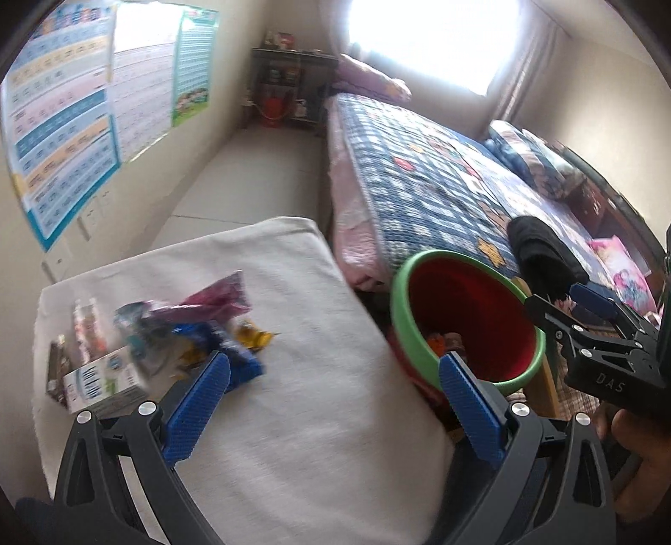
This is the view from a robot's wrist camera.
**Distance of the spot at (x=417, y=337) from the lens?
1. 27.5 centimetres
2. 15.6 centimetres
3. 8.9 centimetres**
1.

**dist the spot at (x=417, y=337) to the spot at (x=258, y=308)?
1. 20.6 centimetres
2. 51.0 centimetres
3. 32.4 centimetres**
1.

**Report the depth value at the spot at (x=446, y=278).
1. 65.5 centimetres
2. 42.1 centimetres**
2.

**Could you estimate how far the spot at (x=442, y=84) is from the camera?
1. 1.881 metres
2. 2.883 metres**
1.

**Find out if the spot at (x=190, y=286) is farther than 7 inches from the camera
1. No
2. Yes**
2.

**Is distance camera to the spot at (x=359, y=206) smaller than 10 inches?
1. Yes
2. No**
2.

